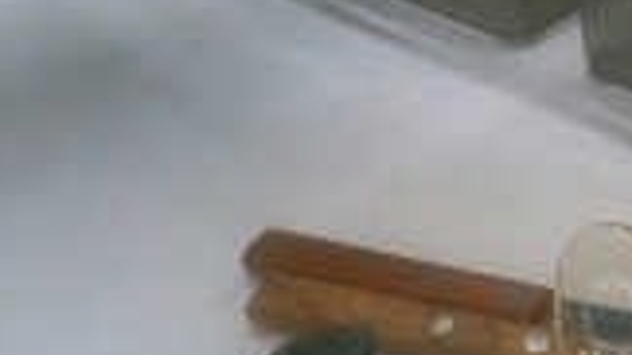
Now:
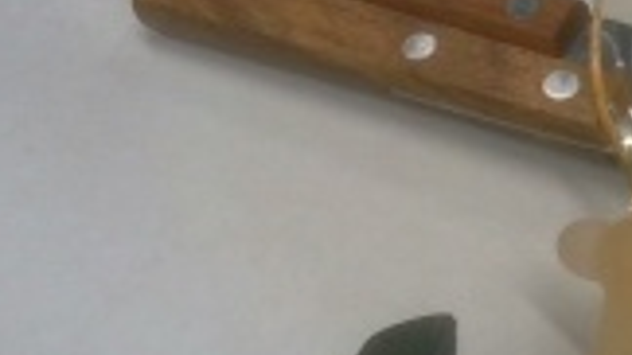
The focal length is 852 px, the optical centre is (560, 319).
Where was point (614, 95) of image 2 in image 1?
[571, 346]
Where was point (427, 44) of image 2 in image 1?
[446, 323]
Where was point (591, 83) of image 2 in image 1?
[555, 339]
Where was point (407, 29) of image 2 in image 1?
[433, 314]
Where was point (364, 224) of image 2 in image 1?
out of view
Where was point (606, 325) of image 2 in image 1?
out of view
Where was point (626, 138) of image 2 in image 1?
out of view
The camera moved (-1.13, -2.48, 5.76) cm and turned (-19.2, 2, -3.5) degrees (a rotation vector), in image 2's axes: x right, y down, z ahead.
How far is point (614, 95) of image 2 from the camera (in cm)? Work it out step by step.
Same point in image 1: (571, 346)
Lens distortion: small
Without the rotation = (571, 346) rotated by (19.2, -2, 3.5) degrees = (548, 52)
Shift in x = 548 − 614 = -66 px
Pixels from centre = 548 − 560 = -12 px
Depth = (focal length × move right − pixels from centre × move ahead) ÷ shift = (852 × (-1.13) − (-12) × 5.76) ÷ (-66) = (-962.76 − (-69.12)) ÷ (-66) = -893.64 ÷ (-66) = 13.5 cm
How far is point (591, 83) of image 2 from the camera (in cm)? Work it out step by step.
Same point in image 1: (555, 339)
Lens distortion: small
Without the rotation = (555, 339) rotated by (19.2, -2, 3.5) degrees = (532, 43)
Shift in x = 532 − 591 = -59 px
Pixels from centre = 532 − 560 = -28 px
Depth = (focal length × move right − pixels from centre × move ahead) ÷ shift = (852 × (-1.13) − (-28) × 5.76) ÷ (-59) = (-962.76 − (-161.28)) ÷ (-59) = -801.48 ÷ (-59) = 13.6 cm
